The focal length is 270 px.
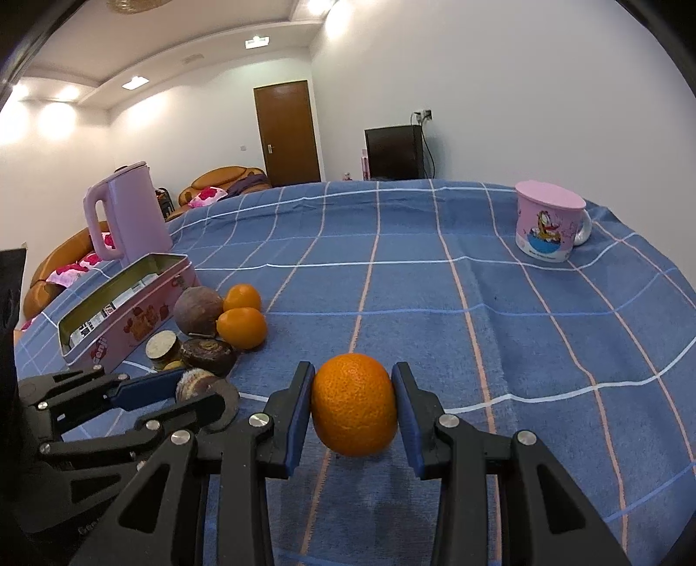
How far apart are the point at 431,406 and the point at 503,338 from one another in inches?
4.89

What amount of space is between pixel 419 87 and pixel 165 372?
6.284ft

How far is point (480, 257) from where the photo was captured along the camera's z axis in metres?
0.286

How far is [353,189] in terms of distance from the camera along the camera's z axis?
0.417m

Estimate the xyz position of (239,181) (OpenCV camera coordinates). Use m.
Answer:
(-1.540, -1.632, 3.204)

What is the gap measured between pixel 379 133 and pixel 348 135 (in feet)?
4.098

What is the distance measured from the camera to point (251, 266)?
0.335 meters

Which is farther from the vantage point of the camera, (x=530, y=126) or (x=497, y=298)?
(x=530, y=126)

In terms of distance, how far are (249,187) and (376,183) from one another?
3.369 m

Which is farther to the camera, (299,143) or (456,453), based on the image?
(299,143)

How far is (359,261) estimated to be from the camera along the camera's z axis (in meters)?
0.309

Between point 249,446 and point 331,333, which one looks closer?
point 249,446

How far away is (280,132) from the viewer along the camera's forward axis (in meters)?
3.621

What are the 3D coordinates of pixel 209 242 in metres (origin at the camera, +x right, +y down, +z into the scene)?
(-0.271, -0.110, 0.451)

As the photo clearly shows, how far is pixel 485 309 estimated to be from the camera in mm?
200

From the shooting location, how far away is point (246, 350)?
0.203 meters

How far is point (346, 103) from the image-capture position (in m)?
2.450

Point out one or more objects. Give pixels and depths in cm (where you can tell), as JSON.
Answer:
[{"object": "orange", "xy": [353, 405], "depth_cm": 9.5}, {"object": "pink cartoon mug", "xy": [548, 227], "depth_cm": 24.8}, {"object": "lilac kettle", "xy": [126, 217]}, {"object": "cloth", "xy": [434, 283], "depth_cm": 24.8}]
